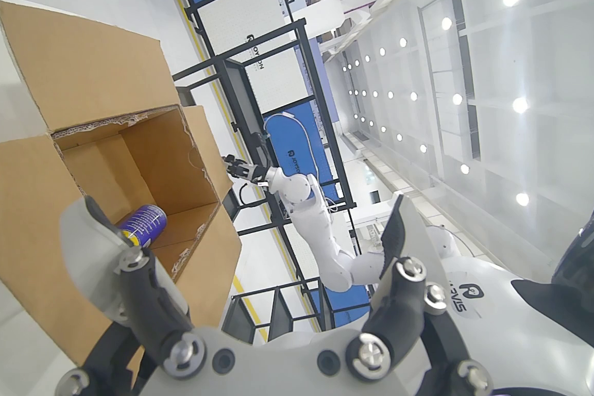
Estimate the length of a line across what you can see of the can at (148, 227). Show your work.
True size ≈ 6.1 cm
Edge pixels: (134, 213), (157, 236)
Size in the image = sqrt((157 - 134)^2 + (236 - 213)^2) = 33 px
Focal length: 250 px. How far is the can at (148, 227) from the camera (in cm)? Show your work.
Depth = focal length * true size / size in the image = 250 * 6.1 / 33 = 46.2 cm
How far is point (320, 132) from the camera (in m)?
3.145
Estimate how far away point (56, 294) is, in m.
0.175
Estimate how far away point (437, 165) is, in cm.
533.0
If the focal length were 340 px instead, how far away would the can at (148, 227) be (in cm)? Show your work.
Depth = focal length * true size / size in the image = 340 * 6.1 / 33 = 62.8 cm
